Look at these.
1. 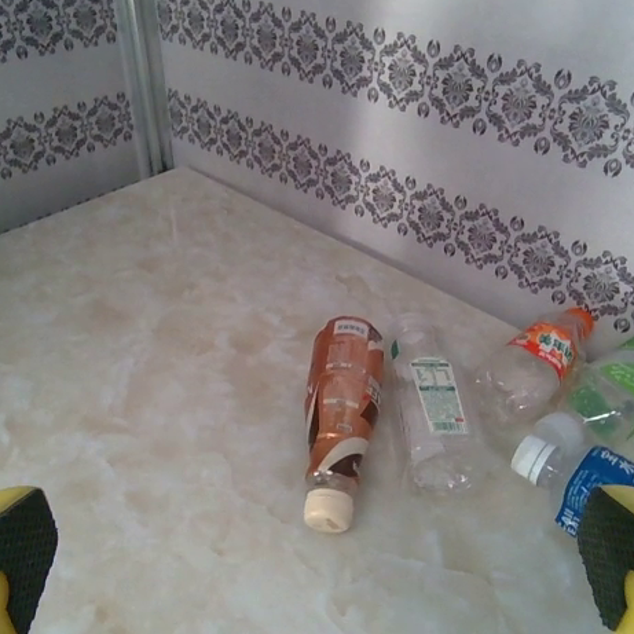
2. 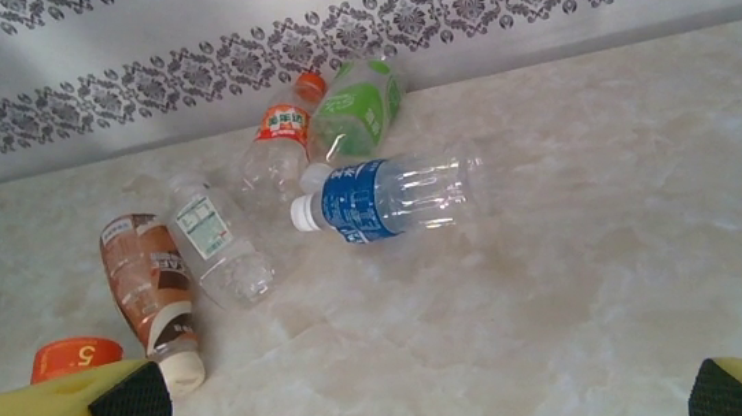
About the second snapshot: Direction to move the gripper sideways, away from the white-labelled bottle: right.
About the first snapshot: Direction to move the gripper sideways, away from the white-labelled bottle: left.
